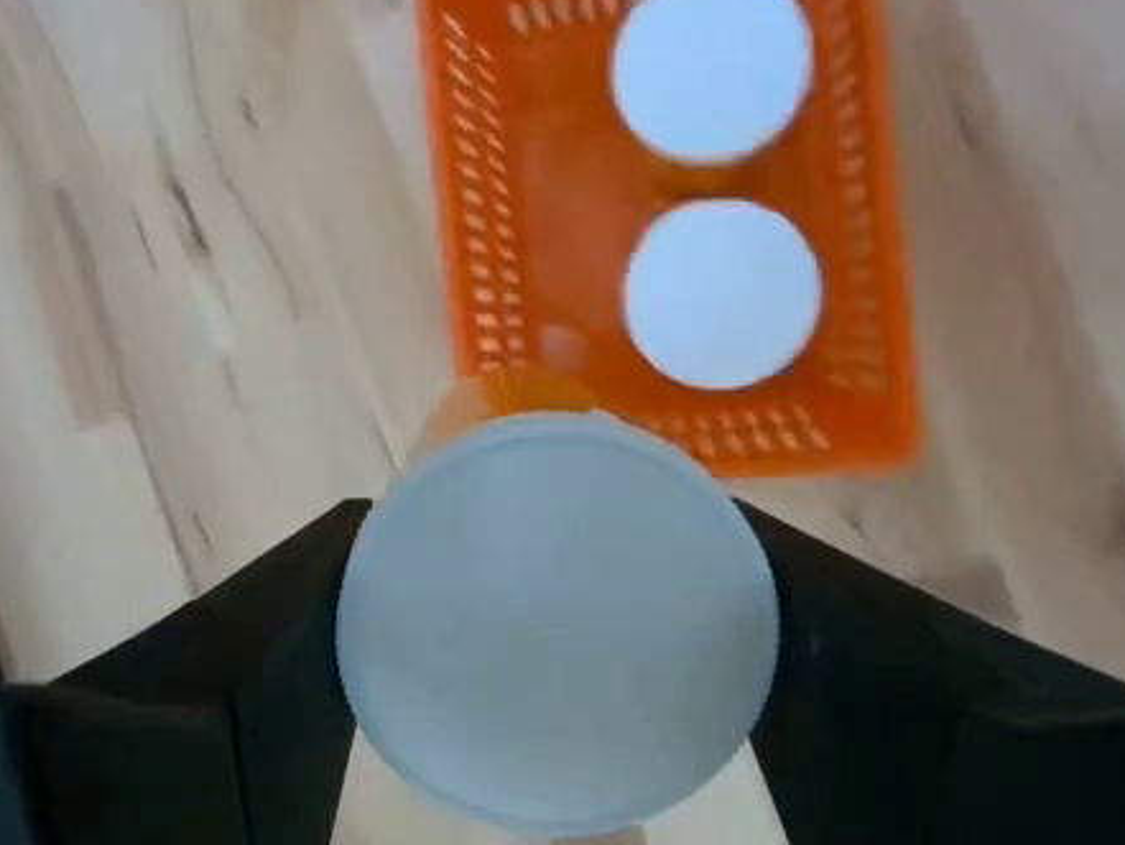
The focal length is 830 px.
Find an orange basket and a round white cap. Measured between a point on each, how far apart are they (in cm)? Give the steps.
Orange basket: at (554, 195), depth ≈ 26.7 cm
Round white cap: at (559, 603), depth ≈ 8.6 cm
Offset in the image plane ≈ 8.8 cm
Depth offset = 26.7 - 8.6 = 18.1 cm
Total distance = √(offset in the image plane² + depth offset²) = √(8.8² + 18.1²) = 20.1 cm
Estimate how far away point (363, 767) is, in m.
0.30
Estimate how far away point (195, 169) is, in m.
0.30
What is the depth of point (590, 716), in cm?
8.7
